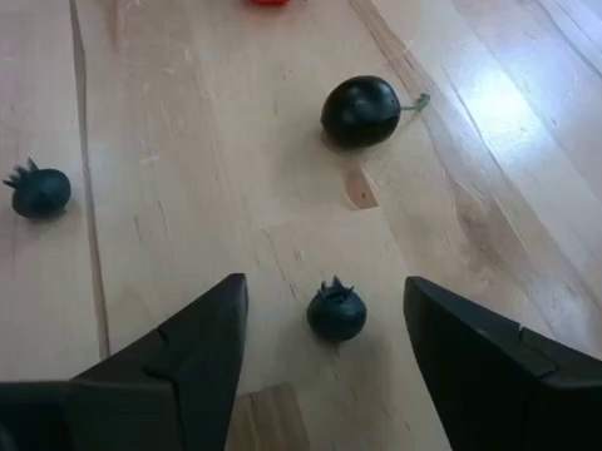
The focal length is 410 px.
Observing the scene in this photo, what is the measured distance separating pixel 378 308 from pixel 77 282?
0.274 feet

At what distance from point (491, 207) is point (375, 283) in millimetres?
56

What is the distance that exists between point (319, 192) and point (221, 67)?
6.5cm

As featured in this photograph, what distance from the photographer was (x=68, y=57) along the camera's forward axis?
0.145 metres

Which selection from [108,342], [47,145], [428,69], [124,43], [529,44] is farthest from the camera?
[529,44]

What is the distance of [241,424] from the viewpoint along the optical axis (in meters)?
0.099

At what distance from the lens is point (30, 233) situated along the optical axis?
0.369 ft

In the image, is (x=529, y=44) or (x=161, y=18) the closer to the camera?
(x=161, y=18)

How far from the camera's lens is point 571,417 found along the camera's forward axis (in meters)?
0.055

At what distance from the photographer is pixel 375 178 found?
142 millimetres

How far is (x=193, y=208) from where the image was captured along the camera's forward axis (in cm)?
12.5

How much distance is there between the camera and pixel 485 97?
0.571 ft

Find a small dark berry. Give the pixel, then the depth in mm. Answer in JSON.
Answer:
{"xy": [336, 312], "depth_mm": 105}

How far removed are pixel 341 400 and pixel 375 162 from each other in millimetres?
80

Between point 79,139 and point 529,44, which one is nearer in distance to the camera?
point 79,139

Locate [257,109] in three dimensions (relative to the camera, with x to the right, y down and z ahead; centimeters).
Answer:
(-1.6, -4.2, 14.8)

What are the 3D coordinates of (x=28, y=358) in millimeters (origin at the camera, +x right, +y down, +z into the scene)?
(-67, 33, 99)

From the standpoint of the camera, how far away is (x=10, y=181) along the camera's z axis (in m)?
0.109
